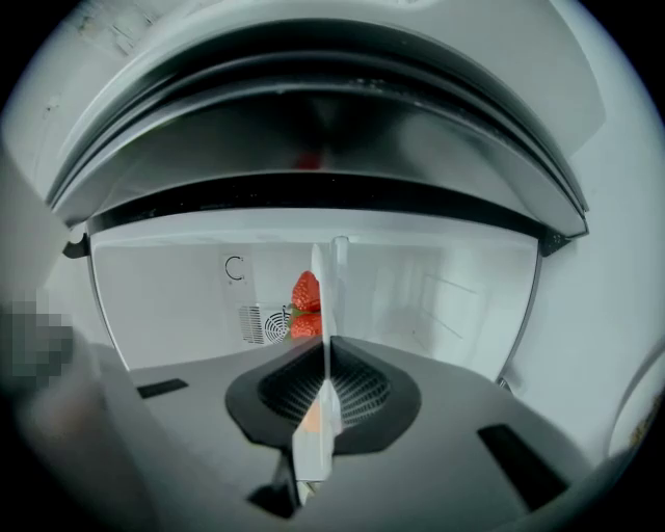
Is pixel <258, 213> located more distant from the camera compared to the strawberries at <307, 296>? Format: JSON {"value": false}
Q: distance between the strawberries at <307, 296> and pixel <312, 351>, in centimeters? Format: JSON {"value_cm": 5.9}
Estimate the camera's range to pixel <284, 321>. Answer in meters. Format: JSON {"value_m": 0.289}
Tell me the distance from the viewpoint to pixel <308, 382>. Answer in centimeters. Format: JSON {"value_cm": 8.0}
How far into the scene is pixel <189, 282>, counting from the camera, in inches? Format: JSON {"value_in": 8.0}
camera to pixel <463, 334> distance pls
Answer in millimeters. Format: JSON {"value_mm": 160}
